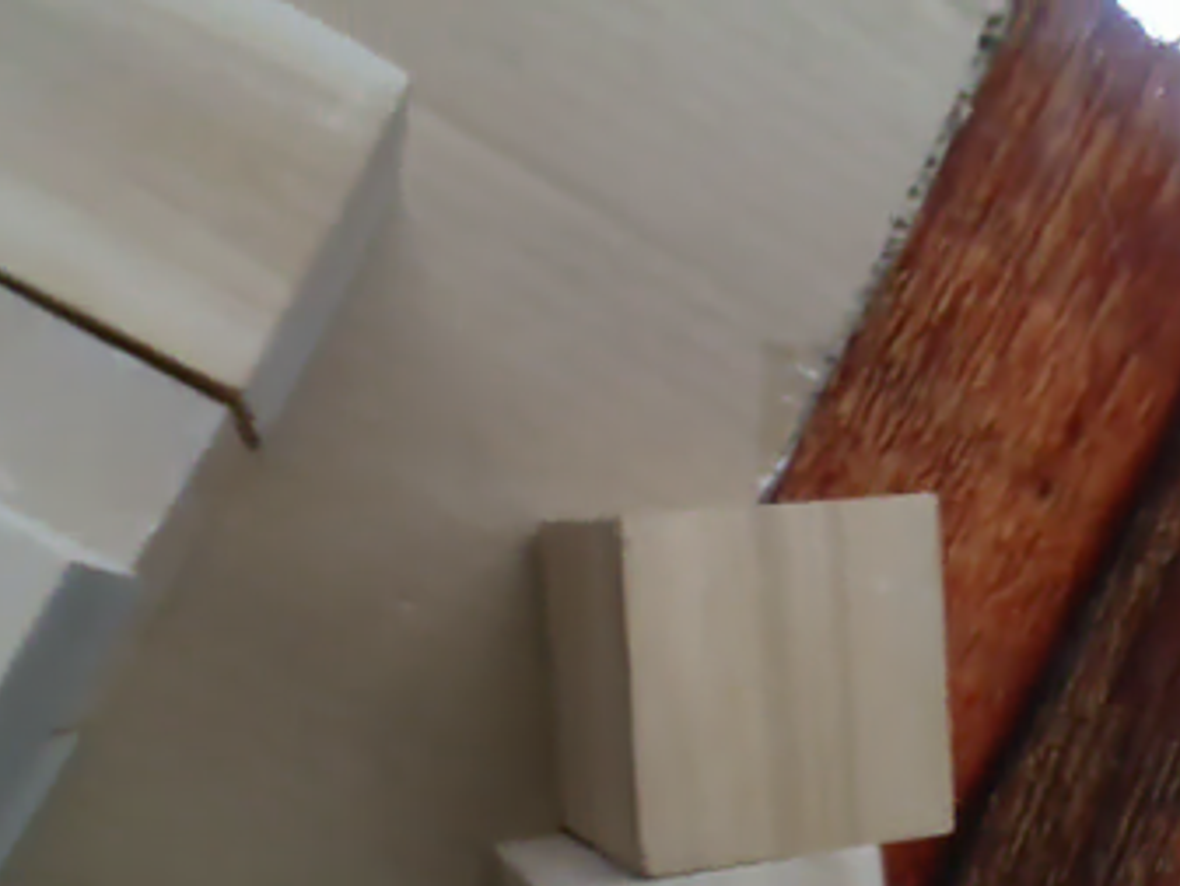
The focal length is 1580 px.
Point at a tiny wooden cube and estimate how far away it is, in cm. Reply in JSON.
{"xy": [744, 618], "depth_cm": 26.5}
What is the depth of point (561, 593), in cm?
30.1
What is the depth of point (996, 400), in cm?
34.4
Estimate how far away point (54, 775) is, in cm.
29.6
